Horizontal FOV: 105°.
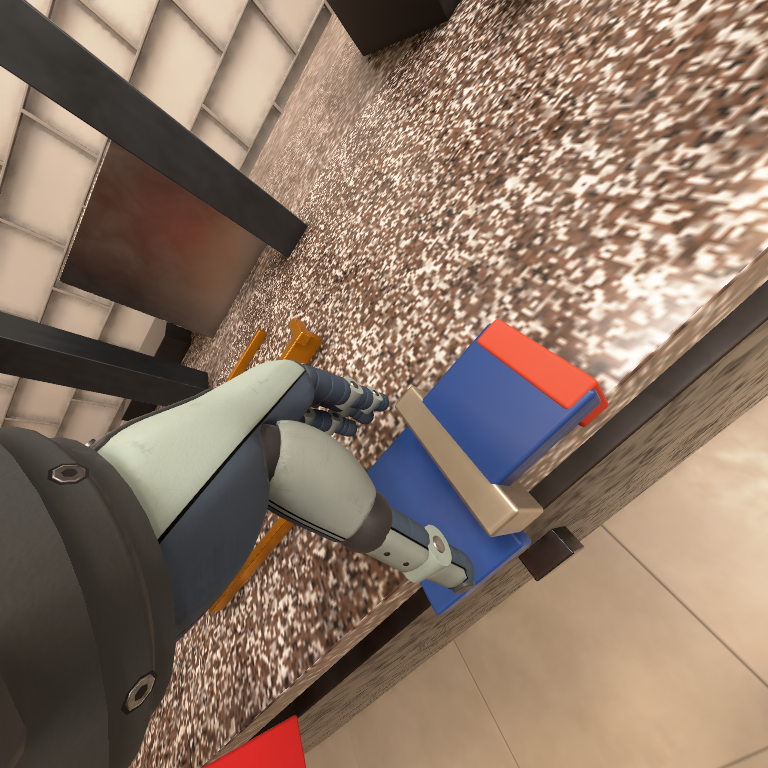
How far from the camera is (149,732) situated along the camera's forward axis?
32.5 cm

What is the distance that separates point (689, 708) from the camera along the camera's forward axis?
610 mm

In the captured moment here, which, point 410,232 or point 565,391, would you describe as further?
point 410,232

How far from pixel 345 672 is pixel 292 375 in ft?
1.064

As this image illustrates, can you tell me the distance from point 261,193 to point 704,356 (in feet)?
1.653

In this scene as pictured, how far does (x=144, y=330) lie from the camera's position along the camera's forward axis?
1168 mm

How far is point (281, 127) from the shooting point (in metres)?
0.829

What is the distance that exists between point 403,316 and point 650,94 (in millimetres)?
192

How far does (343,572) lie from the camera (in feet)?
0.690

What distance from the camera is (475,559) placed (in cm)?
14.0

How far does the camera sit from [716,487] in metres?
0.673

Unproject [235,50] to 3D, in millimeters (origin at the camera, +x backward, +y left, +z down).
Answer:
(-848, 435, -976)

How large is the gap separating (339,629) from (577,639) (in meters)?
0.915

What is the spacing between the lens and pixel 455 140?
27.3 cm

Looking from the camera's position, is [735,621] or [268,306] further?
[735,621]

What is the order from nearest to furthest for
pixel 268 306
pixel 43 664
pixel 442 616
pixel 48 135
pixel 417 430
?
pixel 43 664 < pixel 417 430 < pixel 442 616 < pixel 268 306 < pixel 48 135

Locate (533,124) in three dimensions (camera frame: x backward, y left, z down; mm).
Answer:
(-216, -111, -193)

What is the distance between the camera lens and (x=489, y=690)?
842 millimetres

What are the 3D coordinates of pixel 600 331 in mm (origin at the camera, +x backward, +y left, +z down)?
(-147, -110, -27)

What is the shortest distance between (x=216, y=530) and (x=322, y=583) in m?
0.207

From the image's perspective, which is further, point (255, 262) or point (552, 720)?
point (552, 720)

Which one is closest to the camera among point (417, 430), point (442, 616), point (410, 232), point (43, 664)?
point (43, 664)

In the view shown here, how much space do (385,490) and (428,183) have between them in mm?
283
